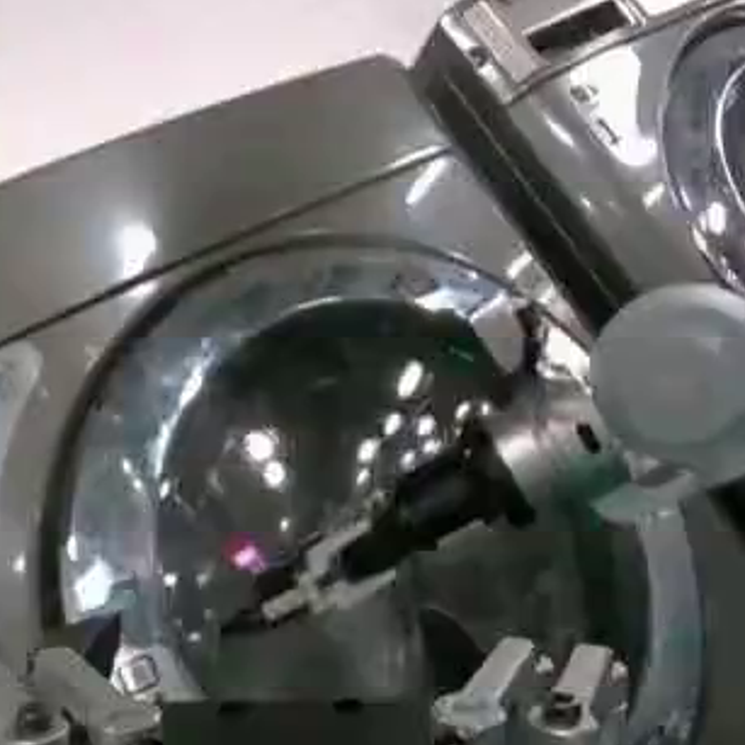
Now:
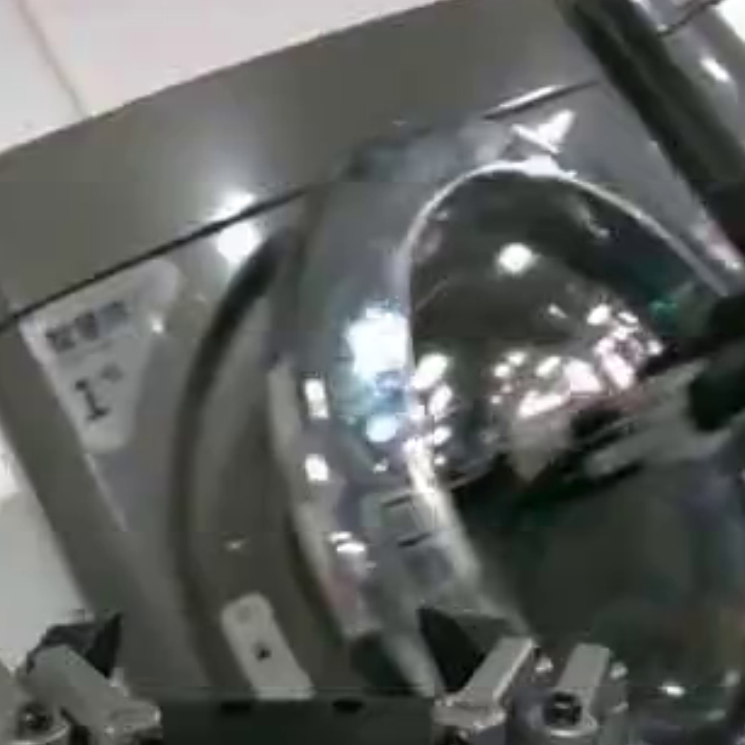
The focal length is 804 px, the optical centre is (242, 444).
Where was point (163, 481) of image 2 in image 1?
[28, 564]
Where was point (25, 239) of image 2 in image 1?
out of view
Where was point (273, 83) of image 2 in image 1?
[133, 164]
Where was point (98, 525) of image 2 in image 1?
out of view
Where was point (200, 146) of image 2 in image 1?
[61, 229]
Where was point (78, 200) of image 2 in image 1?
out of view
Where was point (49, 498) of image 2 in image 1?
out of view
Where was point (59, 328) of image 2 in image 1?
out of view
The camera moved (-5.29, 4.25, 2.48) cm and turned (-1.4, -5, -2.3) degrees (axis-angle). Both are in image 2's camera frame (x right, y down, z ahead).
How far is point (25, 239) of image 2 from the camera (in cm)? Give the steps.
Same point in image 1: out of view, so can't triangulate
Depth ~ 62.5 cm
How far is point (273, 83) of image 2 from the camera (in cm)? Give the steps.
Same point in image 1: (133, 164)
Lens distortion: small
With the camera's turn undone = (133, 164) rotated by (1.4, 5, 2.3) degrees = (215, 141)
Shift in x = 215 - 273 = -58 px
Pixels from centre = 215 - 242 = -27 px
Depth = (focal length * move right - pixels from centre * move ahead) / shift = (804 * (-5.29) - (-27) * 2.48) / (-58) = (-4253.16 - (-66.96)) / (-58) = -4186.2 / (-58) = 72.2 cm
